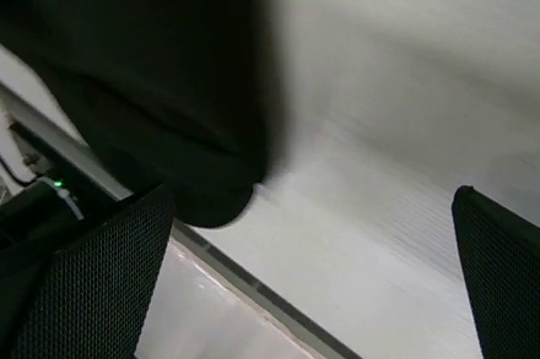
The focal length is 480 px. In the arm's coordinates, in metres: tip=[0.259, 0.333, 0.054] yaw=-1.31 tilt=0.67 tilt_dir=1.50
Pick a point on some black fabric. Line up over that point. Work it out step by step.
Black fabric: at (141, 72)
Spot straight below the gripper: (378, 133)
Error right in the picture ≈ -0.106 m
Error up in the picture ≈ -0.003 m
Picture right, in the arm's axes = (cos(yaw), sin(yaw)) = (cos(-1.31), sin(-1.31)) = (0.258, -0.966)
Picture up, in the arm's axes = (-sin(yaw), cos(yaw)) = (0.966, 0.258)
Move = error right * picture right + error up * picture up = -0.106 * (0.258, -0.966) + (-0.003) * (0.966, 0.258) = (-0.030, 0.102) m
New position = tip + move = (0.259, 0.333) + (-0.030, 0.102) = (0.229, 0.435) m
Length of the move = sqrt((-0.030)^2 + 0.102^2) = 0.106 m
Already lined up (within 0.02 m)? 0.106 >= 0.02, so no
